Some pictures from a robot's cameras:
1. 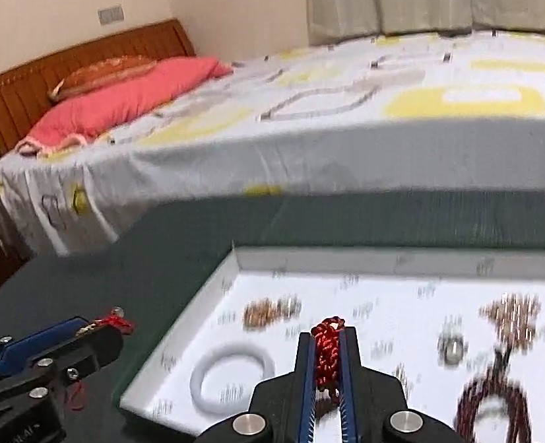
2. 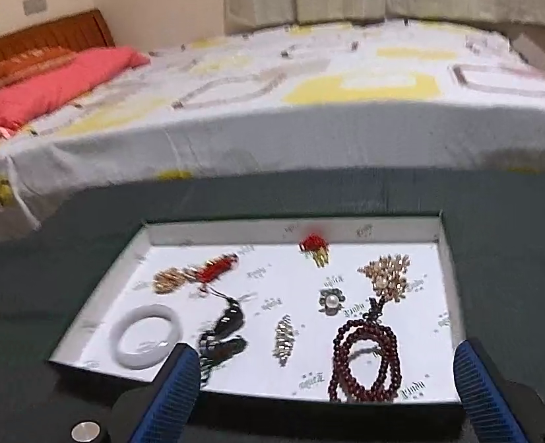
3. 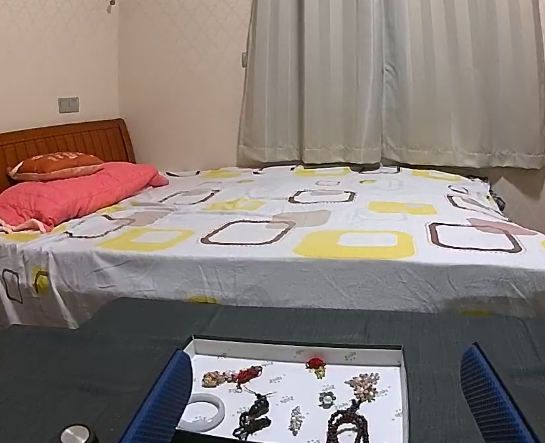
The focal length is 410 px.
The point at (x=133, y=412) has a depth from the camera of 8.2 centimeters.
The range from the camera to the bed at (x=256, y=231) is 105.6 centimeters.
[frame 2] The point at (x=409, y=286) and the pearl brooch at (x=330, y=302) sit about 7.0 centimeters from each other.
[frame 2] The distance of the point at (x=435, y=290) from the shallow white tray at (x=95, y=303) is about 31.6 centimeters.
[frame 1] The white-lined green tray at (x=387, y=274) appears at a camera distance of 35.2 centimeters.
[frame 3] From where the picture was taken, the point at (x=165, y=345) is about 64.8 centimeters away.
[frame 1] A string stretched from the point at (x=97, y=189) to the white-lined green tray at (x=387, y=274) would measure 76.4 centimeters.
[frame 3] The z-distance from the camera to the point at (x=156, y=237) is 108.0 centimeters.
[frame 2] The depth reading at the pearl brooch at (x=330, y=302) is 33.2 centimeters.
